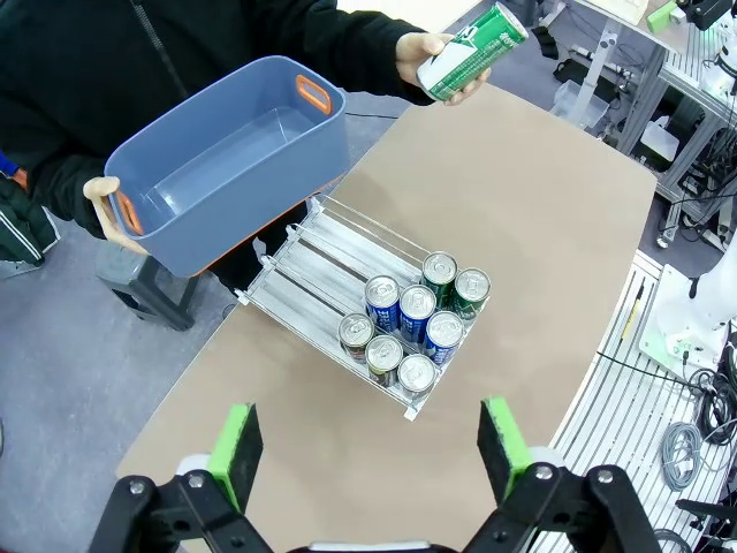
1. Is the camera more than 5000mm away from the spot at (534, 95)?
No.
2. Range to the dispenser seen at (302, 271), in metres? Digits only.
0.754
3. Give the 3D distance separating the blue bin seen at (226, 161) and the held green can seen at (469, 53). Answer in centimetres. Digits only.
35.9
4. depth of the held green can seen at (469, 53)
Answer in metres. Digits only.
0.403
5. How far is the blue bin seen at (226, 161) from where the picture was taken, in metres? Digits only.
0.552
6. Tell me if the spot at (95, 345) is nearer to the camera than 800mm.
No.
